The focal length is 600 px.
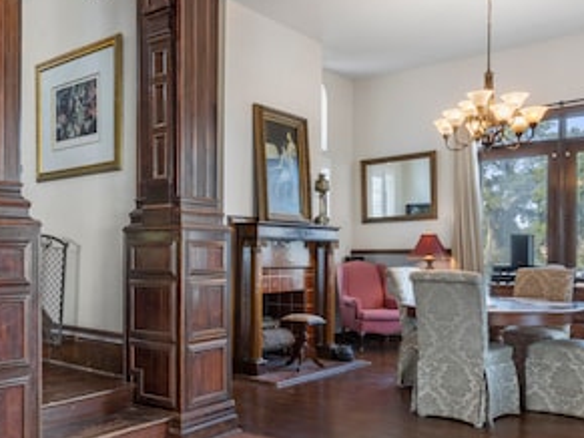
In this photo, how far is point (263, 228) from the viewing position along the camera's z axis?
532cm

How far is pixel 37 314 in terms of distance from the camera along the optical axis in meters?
2.47

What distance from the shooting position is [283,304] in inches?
241

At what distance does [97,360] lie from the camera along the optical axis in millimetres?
4047

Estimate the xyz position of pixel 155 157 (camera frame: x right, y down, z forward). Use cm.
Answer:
(-82, -36, 355)

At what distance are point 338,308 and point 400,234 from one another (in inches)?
57.7

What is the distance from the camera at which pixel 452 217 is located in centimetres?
755

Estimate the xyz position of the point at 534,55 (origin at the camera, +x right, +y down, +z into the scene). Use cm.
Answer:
(251, -171, 729)

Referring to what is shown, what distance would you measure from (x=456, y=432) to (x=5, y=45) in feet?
10.8

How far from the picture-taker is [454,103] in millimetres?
7717

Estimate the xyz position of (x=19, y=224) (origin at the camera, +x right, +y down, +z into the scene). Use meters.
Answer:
(-1.17, 0.02, 2.43)

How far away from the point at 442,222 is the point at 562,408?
3.54 metres

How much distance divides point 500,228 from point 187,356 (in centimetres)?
506

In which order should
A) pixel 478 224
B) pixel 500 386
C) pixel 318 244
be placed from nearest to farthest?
1. pixel 500 386
2. pixel 318 244
3. pixel 478 224

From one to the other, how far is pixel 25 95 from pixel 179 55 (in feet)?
6.72

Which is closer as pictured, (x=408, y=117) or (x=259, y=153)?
(x=259, y=153)

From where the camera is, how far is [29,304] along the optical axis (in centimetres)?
245

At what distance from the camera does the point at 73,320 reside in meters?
4.32

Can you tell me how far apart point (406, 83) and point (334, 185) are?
1.51 meters

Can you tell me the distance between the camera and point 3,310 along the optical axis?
2.35 m

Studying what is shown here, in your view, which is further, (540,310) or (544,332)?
(544,332)

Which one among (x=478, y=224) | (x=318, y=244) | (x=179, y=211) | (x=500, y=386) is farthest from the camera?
(x=478, y=224)
